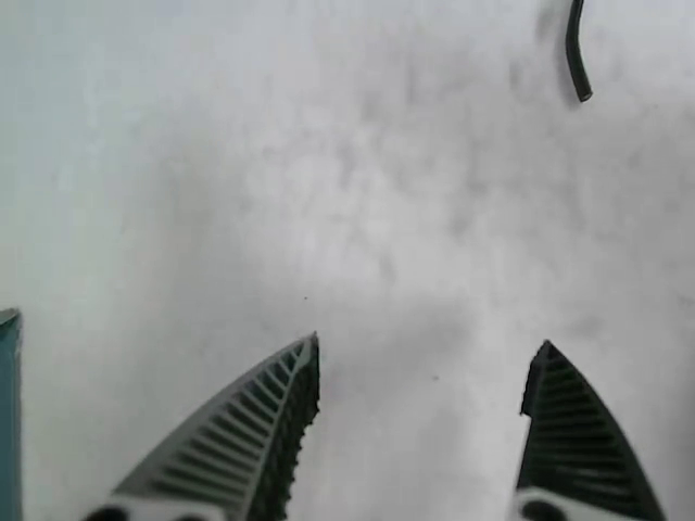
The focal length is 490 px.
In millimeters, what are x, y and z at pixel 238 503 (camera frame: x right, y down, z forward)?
(-17, 38, 78)

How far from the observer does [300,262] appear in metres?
0.17

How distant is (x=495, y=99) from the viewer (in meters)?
0.17

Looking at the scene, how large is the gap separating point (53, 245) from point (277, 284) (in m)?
0.10

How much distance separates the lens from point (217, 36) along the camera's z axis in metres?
0.20

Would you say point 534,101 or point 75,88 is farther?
point 75,88

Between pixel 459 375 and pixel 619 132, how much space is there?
90 mm

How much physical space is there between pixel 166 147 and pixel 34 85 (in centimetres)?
8.3

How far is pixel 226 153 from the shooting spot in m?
0.19

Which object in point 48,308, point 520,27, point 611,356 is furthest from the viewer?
point 48,308

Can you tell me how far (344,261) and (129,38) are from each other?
0.14 meters

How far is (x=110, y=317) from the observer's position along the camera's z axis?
18.9 cm

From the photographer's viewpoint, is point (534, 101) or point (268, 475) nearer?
point (268, 475)

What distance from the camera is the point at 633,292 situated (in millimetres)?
143

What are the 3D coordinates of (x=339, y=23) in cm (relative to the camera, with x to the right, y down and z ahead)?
(-0.4, -9.1, 18.7)

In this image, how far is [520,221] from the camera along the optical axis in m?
0.16

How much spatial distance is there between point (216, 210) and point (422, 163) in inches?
3.10

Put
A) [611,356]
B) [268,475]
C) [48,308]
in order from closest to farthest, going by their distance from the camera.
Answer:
[268,475] < [611,356] < [48,308]

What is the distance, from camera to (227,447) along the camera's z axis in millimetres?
89

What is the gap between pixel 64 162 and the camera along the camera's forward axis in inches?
8.29

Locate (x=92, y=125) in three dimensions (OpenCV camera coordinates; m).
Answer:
(-0.109, -0.058, 0.210)

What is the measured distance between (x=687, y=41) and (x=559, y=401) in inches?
5.00

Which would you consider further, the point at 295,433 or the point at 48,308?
the point at 48,308
